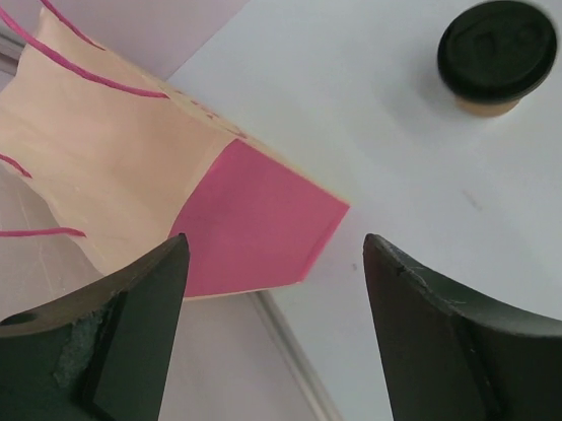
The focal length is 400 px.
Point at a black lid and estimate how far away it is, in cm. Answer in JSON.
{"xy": [497, 50], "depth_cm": 31.2}
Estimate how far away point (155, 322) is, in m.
0.11
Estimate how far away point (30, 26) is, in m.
0.42
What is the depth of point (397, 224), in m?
0.42
